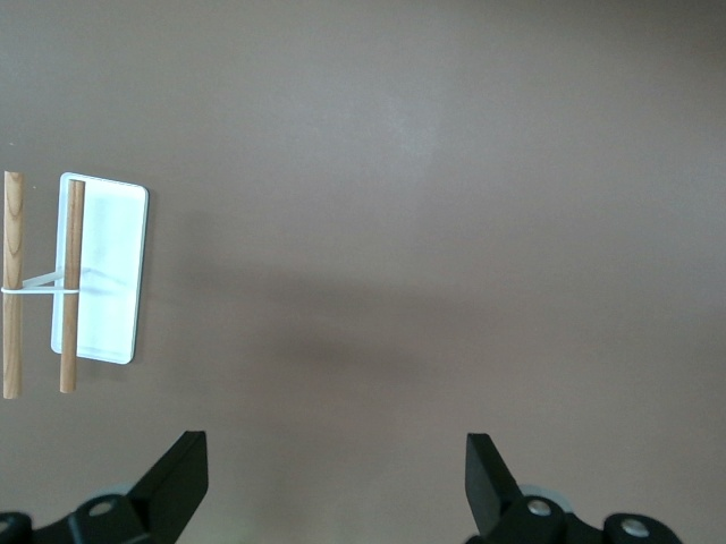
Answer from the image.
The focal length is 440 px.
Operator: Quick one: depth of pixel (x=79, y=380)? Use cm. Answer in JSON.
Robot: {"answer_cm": 60.5}
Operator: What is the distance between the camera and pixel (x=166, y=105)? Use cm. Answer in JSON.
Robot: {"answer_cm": 53.8}
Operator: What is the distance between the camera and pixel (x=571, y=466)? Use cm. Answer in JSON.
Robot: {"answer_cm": 63.0}
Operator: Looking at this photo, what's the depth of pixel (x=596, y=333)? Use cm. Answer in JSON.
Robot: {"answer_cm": 59.3}
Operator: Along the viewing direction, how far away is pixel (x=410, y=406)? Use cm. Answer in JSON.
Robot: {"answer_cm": 61.2}
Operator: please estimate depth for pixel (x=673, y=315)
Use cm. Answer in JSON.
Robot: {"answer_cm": 58.9}
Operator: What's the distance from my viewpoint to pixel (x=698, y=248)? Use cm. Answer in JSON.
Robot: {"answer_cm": 57.2}
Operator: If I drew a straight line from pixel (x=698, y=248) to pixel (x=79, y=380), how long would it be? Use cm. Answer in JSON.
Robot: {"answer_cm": 85.3}
